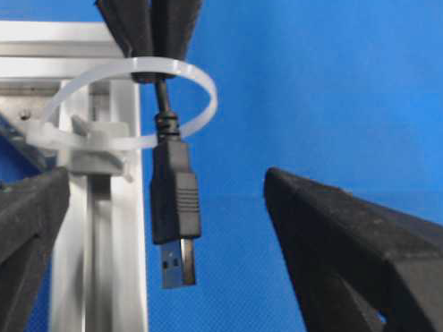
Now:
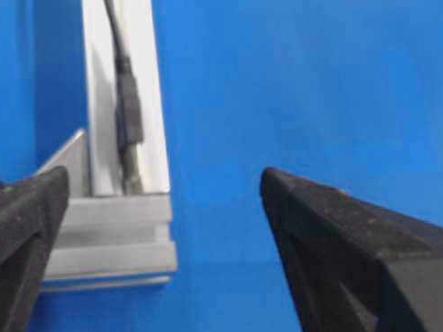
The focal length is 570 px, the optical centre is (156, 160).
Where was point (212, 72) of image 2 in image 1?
out of view
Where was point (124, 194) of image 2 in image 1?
out of view
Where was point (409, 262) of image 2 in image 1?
on the gripper
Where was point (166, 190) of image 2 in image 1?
out of view
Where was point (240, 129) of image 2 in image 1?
out of view
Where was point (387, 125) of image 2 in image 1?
out of view
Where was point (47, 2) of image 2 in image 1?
out of view
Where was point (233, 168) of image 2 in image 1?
out of view
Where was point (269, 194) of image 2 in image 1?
on the gripper
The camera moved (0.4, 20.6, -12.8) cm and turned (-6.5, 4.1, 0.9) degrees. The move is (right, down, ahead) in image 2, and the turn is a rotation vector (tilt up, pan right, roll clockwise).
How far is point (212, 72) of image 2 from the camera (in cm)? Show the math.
Same point in image 1: out of view, so can't triangulate
Depth ≈ 27.9 cm
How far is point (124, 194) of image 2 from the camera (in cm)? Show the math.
Same point in image 1: out of view, so can't triangulate
Depth ≈ 22.5 cm
